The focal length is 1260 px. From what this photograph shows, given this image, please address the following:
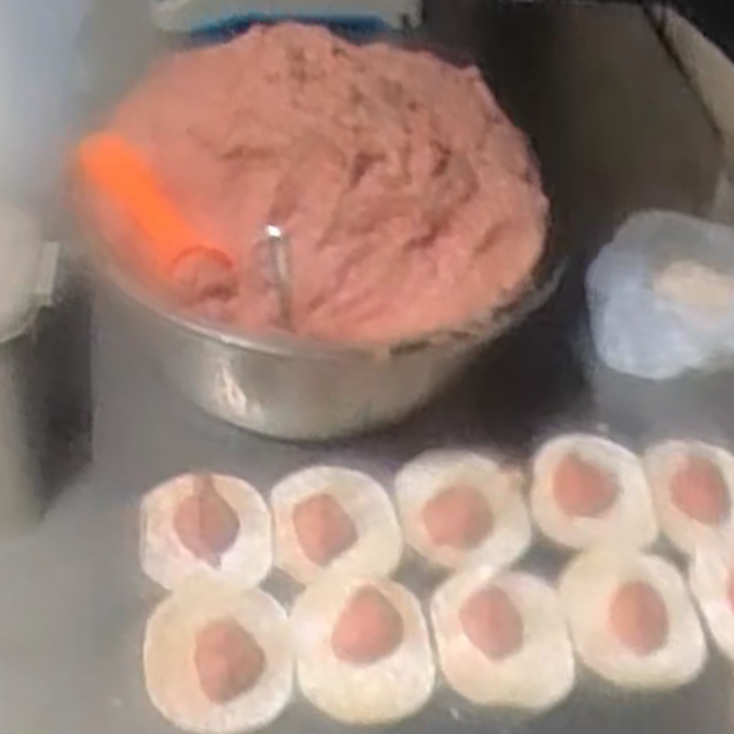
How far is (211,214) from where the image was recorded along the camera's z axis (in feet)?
2.281

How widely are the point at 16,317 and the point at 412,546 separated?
2.932 feet

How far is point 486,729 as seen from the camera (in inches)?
24.63

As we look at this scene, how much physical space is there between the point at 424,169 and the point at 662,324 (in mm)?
220

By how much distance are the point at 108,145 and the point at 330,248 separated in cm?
13.5

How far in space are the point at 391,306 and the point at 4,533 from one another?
1046 mm

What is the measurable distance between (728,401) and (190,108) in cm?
39.4

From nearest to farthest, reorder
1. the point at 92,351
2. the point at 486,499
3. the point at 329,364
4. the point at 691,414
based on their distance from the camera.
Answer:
the point at 329,364, the point at 486,499, the point at 691,414, the point at 92,351

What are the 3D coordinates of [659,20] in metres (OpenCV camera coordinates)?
(0.227, -0.270, 0.986)

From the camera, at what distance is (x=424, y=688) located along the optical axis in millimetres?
638

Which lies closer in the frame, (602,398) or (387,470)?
(387,470)

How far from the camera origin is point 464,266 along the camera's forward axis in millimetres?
686

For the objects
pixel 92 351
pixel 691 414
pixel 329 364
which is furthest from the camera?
pixel 92 351

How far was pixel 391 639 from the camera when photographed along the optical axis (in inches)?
25.72

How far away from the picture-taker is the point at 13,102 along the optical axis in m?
1.402

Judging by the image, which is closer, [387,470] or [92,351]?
[387,470]

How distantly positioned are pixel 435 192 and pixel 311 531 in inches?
7.67

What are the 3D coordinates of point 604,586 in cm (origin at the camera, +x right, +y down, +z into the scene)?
(13.0, 12.0, 68.9)

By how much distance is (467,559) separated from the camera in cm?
69.3

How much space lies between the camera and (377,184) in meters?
0.675

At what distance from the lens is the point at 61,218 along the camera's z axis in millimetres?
1422

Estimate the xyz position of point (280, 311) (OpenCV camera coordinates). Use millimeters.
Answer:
(-46, -29, 668)

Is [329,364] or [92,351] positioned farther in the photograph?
[92,351]
